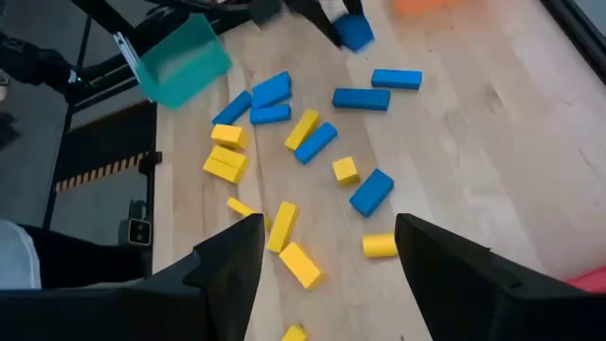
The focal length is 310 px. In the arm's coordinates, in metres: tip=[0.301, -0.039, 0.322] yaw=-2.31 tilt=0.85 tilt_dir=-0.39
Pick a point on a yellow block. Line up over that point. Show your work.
Yellow block: at (306, 126)
Going straight down, the gripper lands at: (406, 286)
Offset right in the image: about -0.124 m
Offset up in the image: about 0.251 m
Image right, in the arm's axes = (cos(yaw), sin(yaw)) = (cos(-2.31), sin(-2.31)) = (-0.674, -0.739)
Image up, in the arm's axes = (-sin(yaw), cos(yaw)) = (0.739, -0.674)
Move = offset right * image right + offset up * image up = -0.124 * (-0.674, -0.739) + 0.251 * (0.739, -0.674) = (0.269, -0.078) m
Goal = tip + move = (0.301, -0.039) + (0.269, -0.078) = (0.570, -0.117) m
Length of the move = sqrt(0.269^2 + (-0.078)^2) = 0.280 m
Lined up already (within 0.02 m)? 0.280 >= 0.02, so no
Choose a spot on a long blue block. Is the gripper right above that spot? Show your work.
Long blue block: at (352, 98)
Going straight down, the gripper lands at: (406, 286)
Offset right in the image: about -0.045 m
Offset up in the image: about 0.287 m
Image right, in the arm's axes = (cos(yaw), sin(yaw)) = (cos(-2.31), sin(-2.31)) = (-0.674, -0.739)
Image up, in the arm's axes = (-sin(yaw), cos(yaw)) = (0.739, -0.674)
Move = offset right * image right + offset up * image up = -0.045 * (-0.674, -0.739) + 0.287 * (0.739, -0.674) = (0.242, -0.160) m
Goal = tip + move = (0.301, -0.039) + (0.242, -0.160) = (0.543, -0.199) m
Length of the move = sqrt(0.242^2 + (-0.160)^2) = 0.290 m
Lined up (within 0.02 m)? 0.290 >= 0.02, so no
